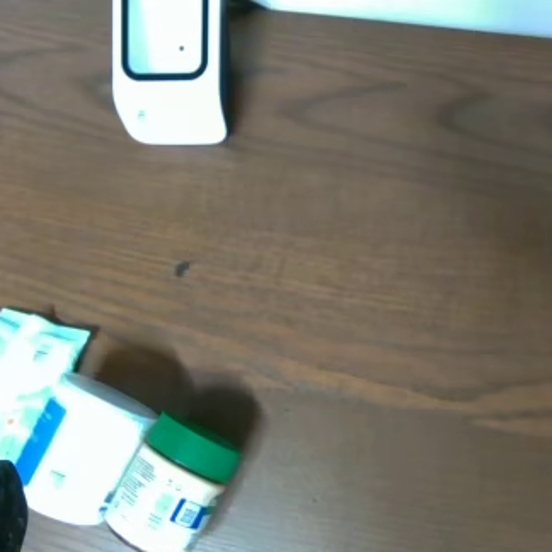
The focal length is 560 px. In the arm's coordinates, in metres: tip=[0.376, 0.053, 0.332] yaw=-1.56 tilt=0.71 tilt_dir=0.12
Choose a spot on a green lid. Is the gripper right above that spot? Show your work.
Green lid: at (189, 445)
Where the gripper would land: (333, 474)
Error right in the image ≈ -0.097 m
Error up in the image ≈ 0.018 m
Image right, in the arm's axes = (cos(yaw), sin(yaw)) = (cos(-1.56), sin(-1.56)) = (0.011, -1.000)
Image up, in the arm's axes = (-sin(yaw), cos(yaw)) = (1.000, 0.011)
Move = error right × image right + error up × image up = -0.097 × (0.011, -1.000) + 0.018 × (1.000, 0.011) = (0.017, 0.097) m
Goal = tip + move = (0.376, 0.053) + (0.017, 0.097) = (0.393, 0.150) m
Length of the move = √(0.017² + 0.097²) = 0.098 m
Lined up (within 0.02 m)? 0.098 ≥ 0.02, so no
